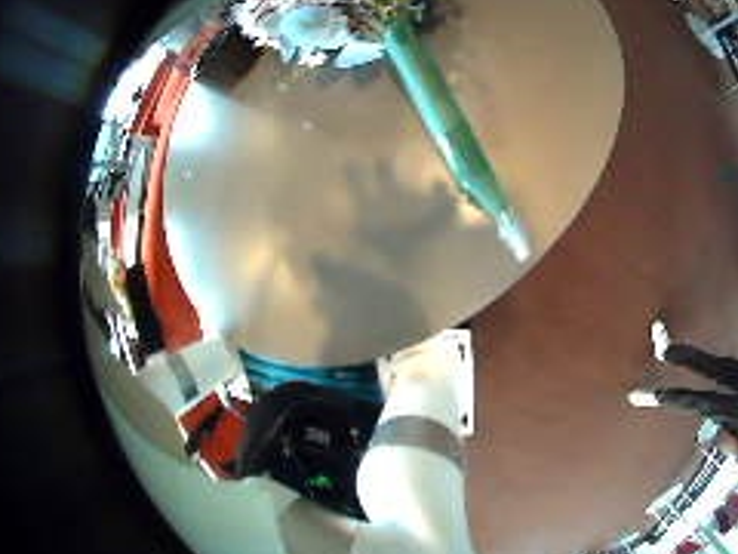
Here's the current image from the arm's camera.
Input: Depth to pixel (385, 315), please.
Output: 10.1 inches
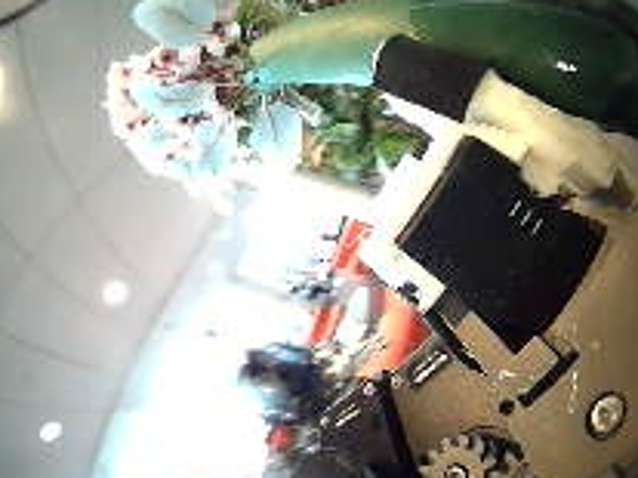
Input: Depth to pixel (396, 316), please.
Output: 48.5 inches
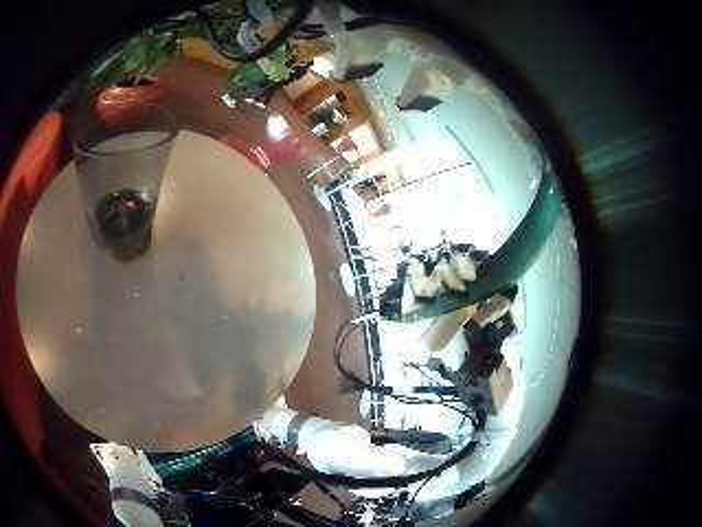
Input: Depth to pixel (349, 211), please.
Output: 121.2 inches
